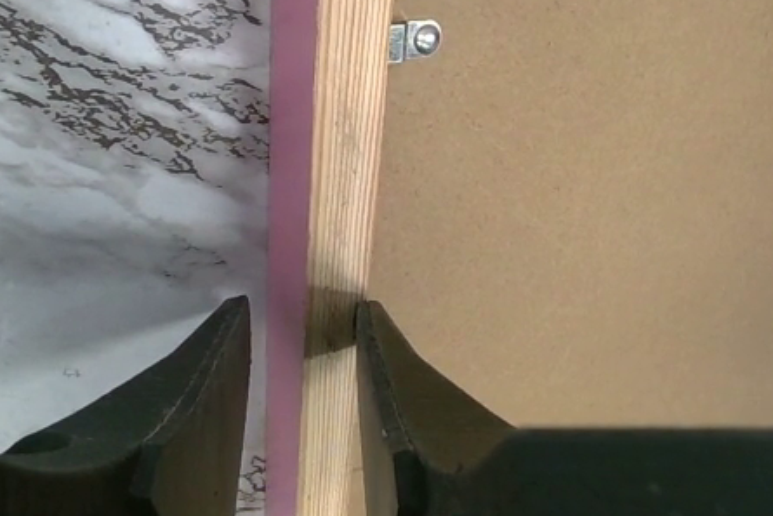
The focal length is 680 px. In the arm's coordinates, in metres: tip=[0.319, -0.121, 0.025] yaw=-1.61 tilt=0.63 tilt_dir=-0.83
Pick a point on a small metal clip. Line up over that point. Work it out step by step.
Small metal clip: at (414, 39)
Spot straight below the gripper: (301, 315)
Offset right in the picture ≈ 0.030 m
Offset up in the picture ≈ 0.055 m
Picture right, in the arm's axes = (cos(yaw), sin(yaw)) = (cos(-1.61), sin(-1.61)) = (-0.039, -0.999)
Picture up, in the arm's axes = (-sin(yaw), cos(yaw)) = (0.999, -0.039)
Move = offset right × picture right + offset up × picture up = 0.030 × (-0.039, -0.999) + 0.055 × (0.999, -0.039) = (0.054, -0.032) m
Goal = tip + move = (0.319, -0.121) + (0.054, -0.032) = (0.373, -0.153) m
Length of the move = √(0.054² + (-0.032)²) = 0.063 m
Lined up before moving (within 0.02 m)? 0.063 ≥ 0.02, so no
